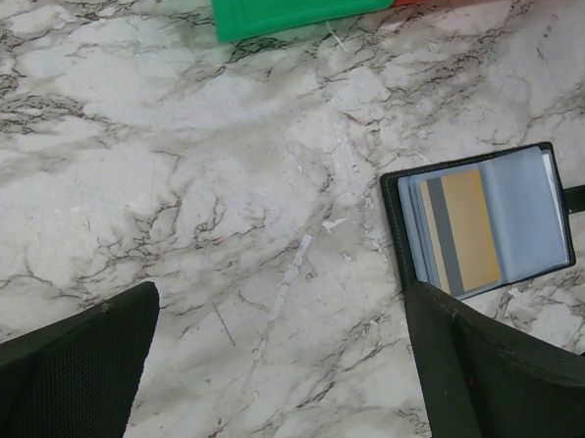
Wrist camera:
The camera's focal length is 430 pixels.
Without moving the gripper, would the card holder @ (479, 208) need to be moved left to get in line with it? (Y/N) Y
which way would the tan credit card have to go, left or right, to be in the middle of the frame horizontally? left
